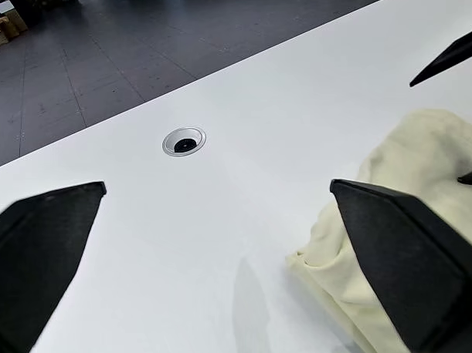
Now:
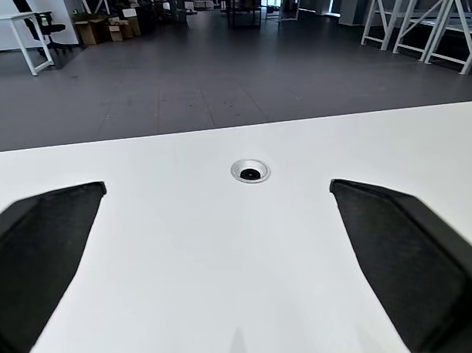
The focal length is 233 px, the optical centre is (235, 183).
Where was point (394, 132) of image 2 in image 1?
[318, 55]
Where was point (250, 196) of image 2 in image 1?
[191, 169]
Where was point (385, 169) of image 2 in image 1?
[319, 96]
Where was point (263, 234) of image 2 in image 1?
[215, 204]
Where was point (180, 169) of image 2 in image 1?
[105, 165]
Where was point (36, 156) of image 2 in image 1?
out of view
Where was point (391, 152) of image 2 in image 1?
[320, 77]
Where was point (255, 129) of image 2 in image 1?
[178, 93]
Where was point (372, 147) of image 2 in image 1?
[302, 77]
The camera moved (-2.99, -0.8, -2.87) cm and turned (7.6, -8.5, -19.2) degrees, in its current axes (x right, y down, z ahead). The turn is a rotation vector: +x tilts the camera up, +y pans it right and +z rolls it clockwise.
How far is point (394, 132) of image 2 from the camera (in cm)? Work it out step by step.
Match in image 1: (318, 55)
Lens distortion: small
With the camera's turn undone = (318, 55) rotated by (-7.6, 8.5, 19.2) degrees = (387, 124)
Disparity in y = 124 - 132 = -8 px, too small to triangulate
Depth by eye: about 46.6 cm
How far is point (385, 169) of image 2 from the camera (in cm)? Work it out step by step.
Match in image 1: (319, 96)
Lens distortion: small
With the camera's turn undone = (319, 96) rotated by (-7.6, 8.5, 19.2) degrees = (377, 163)
Disparity in x = 377 - 385 = -8 px, too small to triangulate
Depth by eye: about 36.9 cm
